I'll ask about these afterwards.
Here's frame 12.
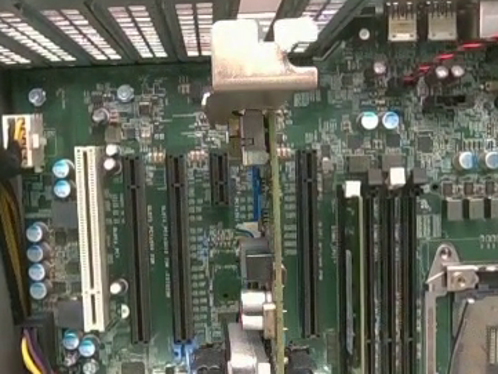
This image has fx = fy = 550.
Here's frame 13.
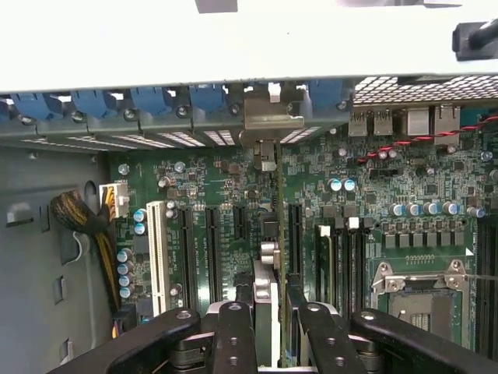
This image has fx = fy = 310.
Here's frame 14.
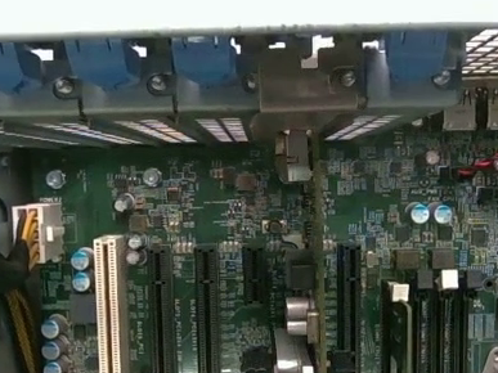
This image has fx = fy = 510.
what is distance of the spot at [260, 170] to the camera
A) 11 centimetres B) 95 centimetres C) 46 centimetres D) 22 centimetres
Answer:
D
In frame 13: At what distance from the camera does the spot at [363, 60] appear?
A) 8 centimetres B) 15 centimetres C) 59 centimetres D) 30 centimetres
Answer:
A
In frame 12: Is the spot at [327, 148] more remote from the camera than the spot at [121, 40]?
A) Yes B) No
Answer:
A
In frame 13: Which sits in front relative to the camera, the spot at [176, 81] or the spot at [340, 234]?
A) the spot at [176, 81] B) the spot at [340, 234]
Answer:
A
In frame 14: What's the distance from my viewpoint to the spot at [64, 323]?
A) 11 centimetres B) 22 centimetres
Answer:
B
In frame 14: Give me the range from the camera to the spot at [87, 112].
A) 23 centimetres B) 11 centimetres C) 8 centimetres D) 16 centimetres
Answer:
B
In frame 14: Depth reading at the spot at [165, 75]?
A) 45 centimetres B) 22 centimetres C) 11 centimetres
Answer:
C
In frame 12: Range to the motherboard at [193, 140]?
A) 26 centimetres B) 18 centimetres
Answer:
A
